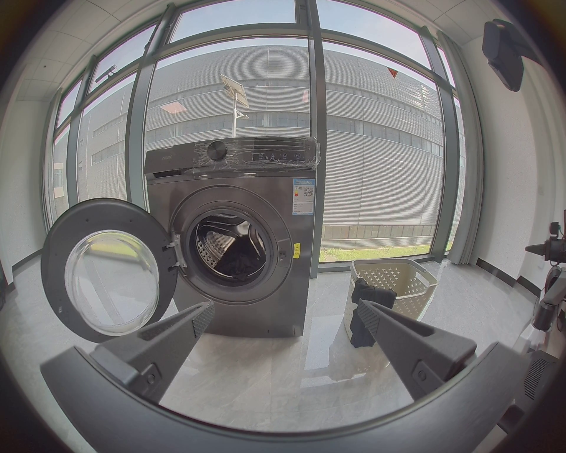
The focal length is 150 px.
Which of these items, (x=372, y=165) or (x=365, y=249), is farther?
(x=365, y=249)

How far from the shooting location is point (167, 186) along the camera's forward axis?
1.414 feet

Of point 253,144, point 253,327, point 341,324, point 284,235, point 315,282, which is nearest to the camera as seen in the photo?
point 253,144

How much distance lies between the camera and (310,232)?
1.605 ft

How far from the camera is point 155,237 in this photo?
40.2 centimetres

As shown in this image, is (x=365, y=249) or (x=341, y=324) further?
(x=365, y=249)

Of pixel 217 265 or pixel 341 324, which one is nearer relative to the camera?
pixel 217 265

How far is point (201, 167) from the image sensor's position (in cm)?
41.5

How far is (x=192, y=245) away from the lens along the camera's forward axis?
52.1cm

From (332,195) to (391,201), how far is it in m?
0.552

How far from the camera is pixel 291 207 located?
466 mm

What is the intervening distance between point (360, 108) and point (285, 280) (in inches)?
50.79

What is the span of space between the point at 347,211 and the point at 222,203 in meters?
0.944

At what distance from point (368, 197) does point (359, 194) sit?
0.284ft

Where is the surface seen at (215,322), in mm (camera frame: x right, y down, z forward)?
(-307, 439, 592)

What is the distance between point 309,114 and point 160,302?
136.4cm

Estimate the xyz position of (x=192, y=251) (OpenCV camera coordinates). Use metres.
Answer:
(-0.339, 0.095, 0.522)

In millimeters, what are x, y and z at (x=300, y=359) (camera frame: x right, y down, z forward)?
(77, 579, 528)

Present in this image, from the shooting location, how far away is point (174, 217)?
46.6 centimetres

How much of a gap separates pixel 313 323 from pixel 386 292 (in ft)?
1.480

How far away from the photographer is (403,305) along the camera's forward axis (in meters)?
0.476

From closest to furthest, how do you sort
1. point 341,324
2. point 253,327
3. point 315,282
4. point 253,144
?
point 253,144, point 253,327, point 341,324, point 315,282

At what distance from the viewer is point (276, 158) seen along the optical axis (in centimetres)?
41.7
